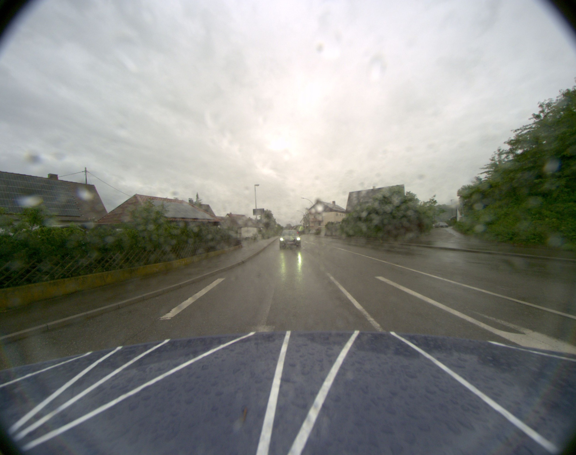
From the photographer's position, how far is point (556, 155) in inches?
417

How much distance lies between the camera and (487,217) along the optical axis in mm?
15070

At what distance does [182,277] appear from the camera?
7252 mm

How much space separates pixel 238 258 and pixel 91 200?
978 inches

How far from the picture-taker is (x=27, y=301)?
4.61 m

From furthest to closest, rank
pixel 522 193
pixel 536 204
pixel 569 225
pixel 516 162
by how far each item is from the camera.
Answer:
pixel 522 193 → pixel 516 162 → pixel 536 204 → pixel 569 225

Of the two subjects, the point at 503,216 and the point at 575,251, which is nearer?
the point at 575,251

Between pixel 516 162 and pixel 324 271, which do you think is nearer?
pixel 324 271

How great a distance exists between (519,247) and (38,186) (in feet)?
132

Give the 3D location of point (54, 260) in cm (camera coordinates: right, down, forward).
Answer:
(-625, 83, 539)

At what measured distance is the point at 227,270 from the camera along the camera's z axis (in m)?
8.25

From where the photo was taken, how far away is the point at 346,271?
7.67 meters

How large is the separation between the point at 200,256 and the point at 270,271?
14.0 ft

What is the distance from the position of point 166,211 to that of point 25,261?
7.40m

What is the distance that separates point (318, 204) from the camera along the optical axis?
70.5 metres

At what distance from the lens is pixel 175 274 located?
308 inches

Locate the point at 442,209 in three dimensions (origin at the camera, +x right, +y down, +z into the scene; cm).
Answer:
(2907, -383, 3844)

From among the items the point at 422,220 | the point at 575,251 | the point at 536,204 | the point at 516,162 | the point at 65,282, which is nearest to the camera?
the point at 65,282

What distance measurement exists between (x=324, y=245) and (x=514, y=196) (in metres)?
16.1

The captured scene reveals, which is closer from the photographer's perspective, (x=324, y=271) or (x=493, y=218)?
(x=324, y=271)

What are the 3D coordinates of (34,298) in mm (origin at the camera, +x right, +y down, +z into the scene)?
(-5936, 1602, 4717)

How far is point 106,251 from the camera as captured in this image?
237 inches

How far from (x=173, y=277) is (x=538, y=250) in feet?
56.4
